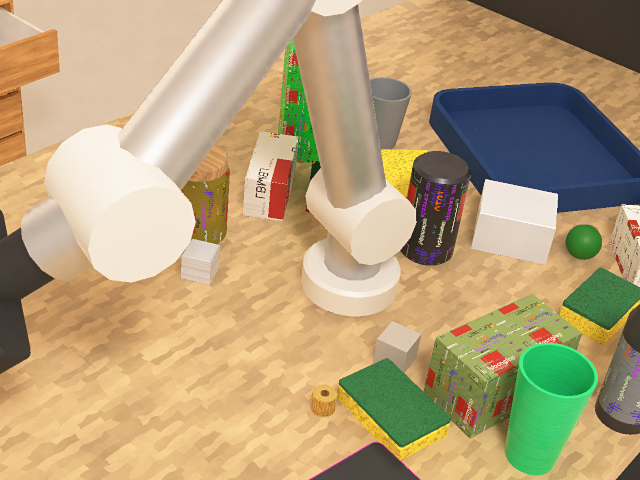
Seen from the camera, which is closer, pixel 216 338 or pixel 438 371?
pixel 438 371

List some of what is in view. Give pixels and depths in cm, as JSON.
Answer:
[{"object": "sponge", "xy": [393, 408], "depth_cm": 96.5}, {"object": "tray", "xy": [539, 143], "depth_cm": 143.5}]

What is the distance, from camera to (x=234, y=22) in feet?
2.58

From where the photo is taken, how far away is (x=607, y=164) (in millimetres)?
1408

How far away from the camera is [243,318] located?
108.4 cm

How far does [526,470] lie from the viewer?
0.95 metres

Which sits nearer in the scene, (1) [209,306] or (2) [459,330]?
(2) [459,330]

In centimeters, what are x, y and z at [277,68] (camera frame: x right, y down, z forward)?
(-6.5, -26.1, 154.4)

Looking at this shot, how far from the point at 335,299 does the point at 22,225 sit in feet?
1.35

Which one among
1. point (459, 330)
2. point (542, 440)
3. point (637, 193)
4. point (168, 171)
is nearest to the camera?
point (168, 171)

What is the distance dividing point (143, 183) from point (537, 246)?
24.49 inches

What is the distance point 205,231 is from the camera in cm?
115.0

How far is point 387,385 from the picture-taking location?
989 mm

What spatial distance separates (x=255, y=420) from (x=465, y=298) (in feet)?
1.01

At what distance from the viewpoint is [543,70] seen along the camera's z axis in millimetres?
1628

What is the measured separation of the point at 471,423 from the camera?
0.97 metres

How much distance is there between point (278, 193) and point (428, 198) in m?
0.19

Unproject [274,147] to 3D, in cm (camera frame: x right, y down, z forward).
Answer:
(-5.6, -11.5, 125.9)
